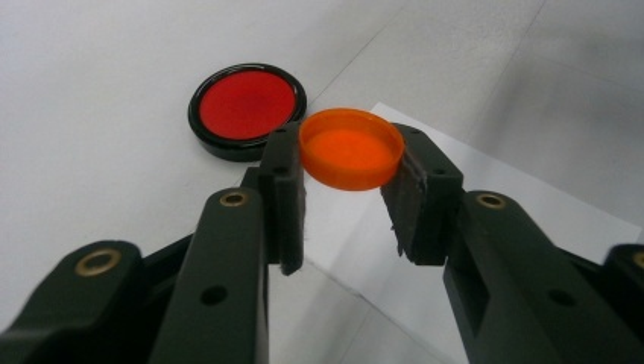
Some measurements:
| the orange cap at column 350, row 147 depth estimate | 7.9 cm |
| the spot at column 227, row 178 camera depth | 18.1 cm |
| measured depth of the spot at column 151, row 91 | 21.7 cm |
| the spot at column 377, row 158 camera depth | 7.9 cm |
| spatial distance the orange cap at column 350, row 147 to the spot at column 482, row 267 | 3.8 cm |
